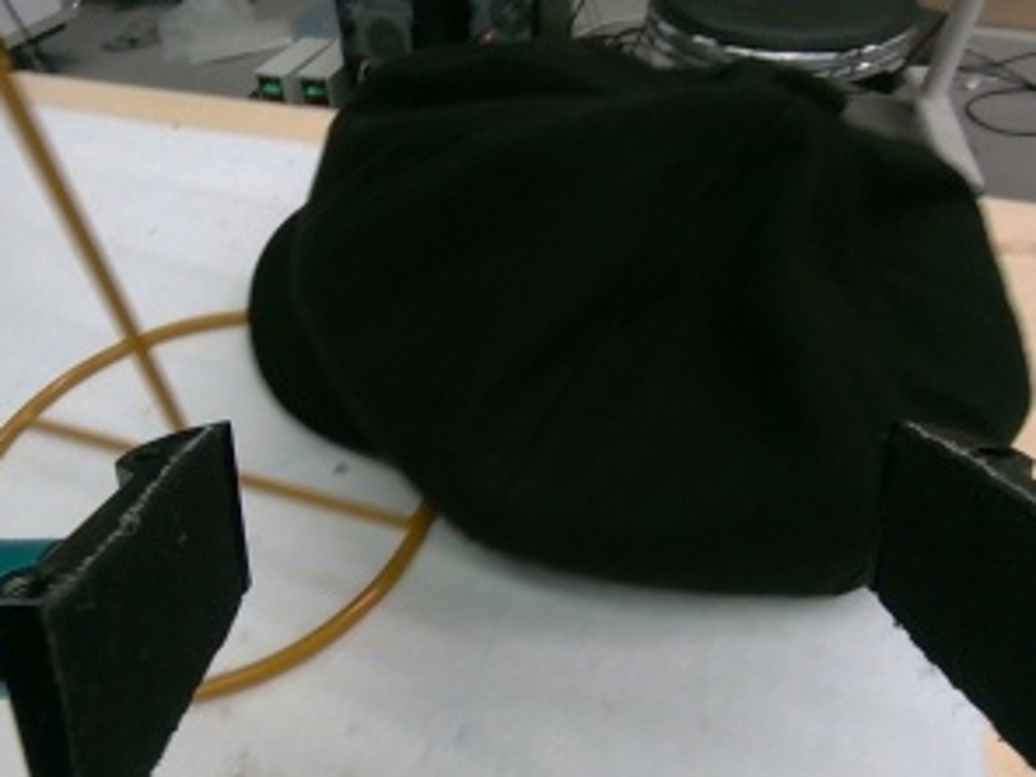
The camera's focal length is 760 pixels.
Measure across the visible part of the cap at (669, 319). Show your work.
Real span ≈ 25.6 cm
Opposite edges: (262, 263), (1028, 370)
Apparent span = √((1028 - 262)² + (370 - 263)²) = 773 px
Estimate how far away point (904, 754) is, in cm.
18.2
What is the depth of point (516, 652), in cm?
20.5
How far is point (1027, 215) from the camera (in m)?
0.357
